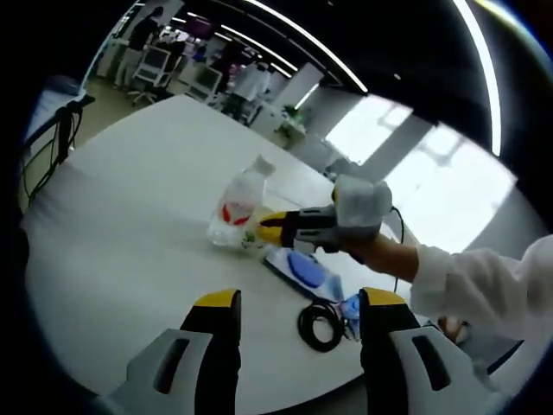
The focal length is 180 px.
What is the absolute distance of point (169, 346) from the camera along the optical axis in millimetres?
46

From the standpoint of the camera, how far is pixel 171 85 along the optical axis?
235.6 centimetres

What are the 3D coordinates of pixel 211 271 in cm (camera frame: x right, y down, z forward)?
(-13.2, 9.1, 26.2)

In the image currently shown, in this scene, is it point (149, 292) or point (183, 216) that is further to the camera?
point (183, 216)

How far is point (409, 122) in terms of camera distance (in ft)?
8.57

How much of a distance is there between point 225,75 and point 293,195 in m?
2.31

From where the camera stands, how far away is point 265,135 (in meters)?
2.95

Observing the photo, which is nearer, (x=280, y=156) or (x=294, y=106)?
(x=280, y=156)

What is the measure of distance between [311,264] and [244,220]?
0.740 ft

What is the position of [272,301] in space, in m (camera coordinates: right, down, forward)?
(-0.038, 0.155, 0.298)

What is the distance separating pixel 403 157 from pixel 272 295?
10.335 feet

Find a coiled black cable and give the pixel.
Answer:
[321, 324]

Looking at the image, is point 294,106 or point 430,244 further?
point 294,106

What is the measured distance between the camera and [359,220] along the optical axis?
8.69 inches

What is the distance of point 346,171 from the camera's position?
2.52 m

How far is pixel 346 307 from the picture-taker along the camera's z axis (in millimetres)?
387

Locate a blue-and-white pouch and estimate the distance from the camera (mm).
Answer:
(302,268), 405 mm

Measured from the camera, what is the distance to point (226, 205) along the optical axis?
259mm

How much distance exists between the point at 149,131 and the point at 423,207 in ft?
9.41
